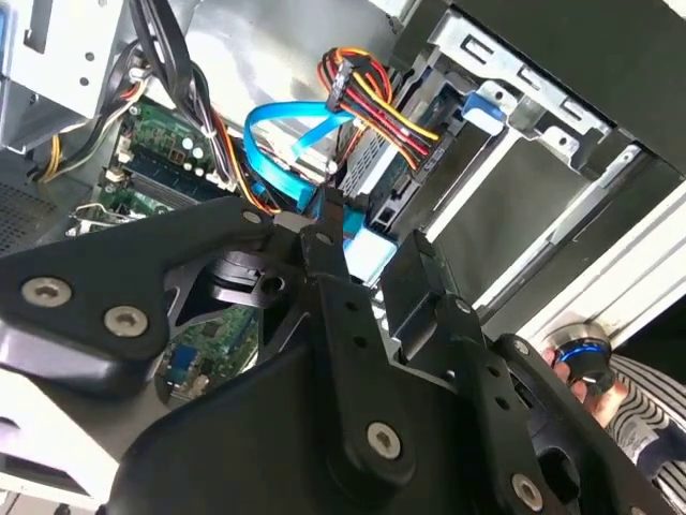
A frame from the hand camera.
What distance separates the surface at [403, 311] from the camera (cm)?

13 cm.

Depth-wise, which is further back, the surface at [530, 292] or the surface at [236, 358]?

The surface at [236, 358].

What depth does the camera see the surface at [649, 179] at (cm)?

17 cm.

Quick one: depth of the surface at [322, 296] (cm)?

9 cm.

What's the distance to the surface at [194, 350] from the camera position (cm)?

45 cm.

